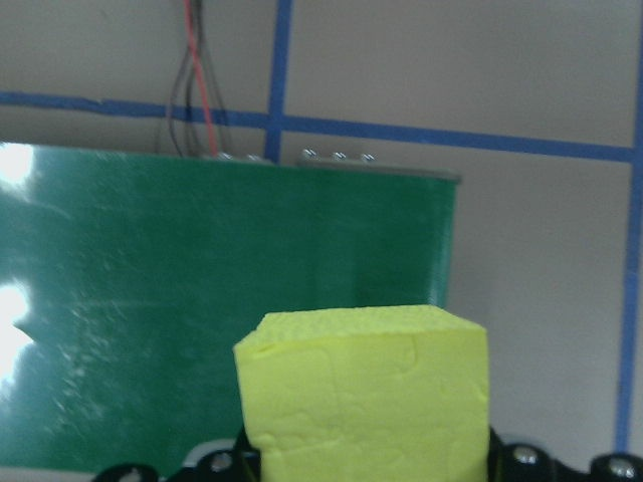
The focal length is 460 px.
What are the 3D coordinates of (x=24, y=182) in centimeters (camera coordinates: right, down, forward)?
(-14.0, -2.7, 21.6)

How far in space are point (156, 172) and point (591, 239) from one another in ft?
0.85

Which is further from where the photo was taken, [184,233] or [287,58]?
[287,58]

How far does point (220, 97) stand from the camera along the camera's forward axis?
28.8 centimetres

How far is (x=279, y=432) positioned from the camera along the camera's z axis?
119 millimetres

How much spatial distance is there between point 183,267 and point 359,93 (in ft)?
0.51

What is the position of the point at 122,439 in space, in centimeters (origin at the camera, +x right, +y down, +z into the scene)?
(-9.3, 9.1, 21.2)

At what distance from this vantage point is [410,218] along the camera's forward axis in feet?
0.73

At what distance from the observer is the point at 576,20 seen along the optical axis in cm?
29.6

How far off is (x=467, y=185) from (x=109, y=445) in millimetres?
242

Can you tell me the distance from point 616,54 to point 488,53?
83 mm

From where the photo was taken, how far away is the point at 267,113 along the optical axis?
28.8 centimetres

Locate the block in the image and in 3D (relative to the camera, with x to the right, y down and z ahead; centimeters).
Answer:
(366, 393), at (1.0, 3.9, 11.9)

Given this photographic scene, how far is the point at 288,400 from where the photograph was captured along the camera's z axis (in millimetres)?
120

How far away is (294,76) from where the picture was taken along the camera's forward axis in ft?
0.95

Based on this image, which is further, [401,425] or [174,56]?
[174,56]

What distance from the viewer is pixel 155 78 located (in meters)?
0.29

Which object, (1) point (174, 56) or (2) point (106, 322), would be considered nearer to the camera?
(2) point (106, 322)
